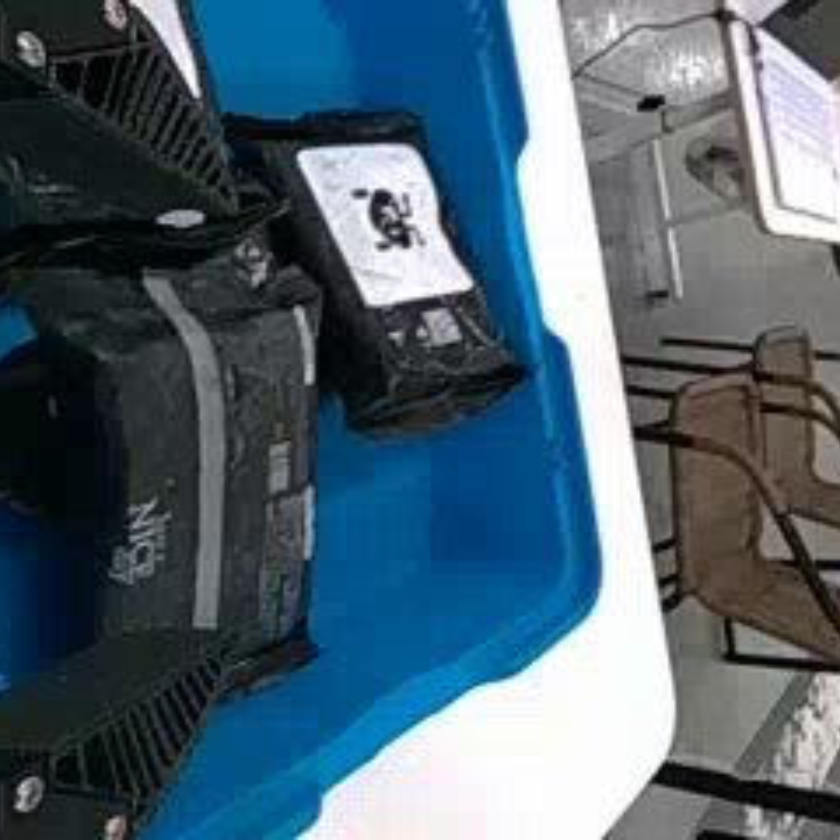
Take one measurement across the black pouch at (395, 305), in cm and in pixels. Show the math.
Physical span ~ 12.6 cm
Edge pixels: (314, 116), (446, 425)
Apparent span = sqrt((446 - 314)**2 + (425 - 116)**2) = 336 px
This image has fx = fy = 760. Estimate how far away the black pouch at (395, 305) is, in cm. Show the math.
Depth = focal length * physical span / apparent span = 760 * 12.6 / 336 = 28.5 cm
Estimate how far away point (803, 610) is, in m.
1.387
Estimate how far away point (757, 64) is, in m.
1.005
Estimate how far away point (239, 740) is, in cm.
22.5
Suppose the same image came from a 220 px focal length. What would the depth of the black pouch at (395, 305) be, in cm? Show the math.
Depth = focal length * physical span / apparent span = 220 * 12.6 / 336 = 8.2 cm
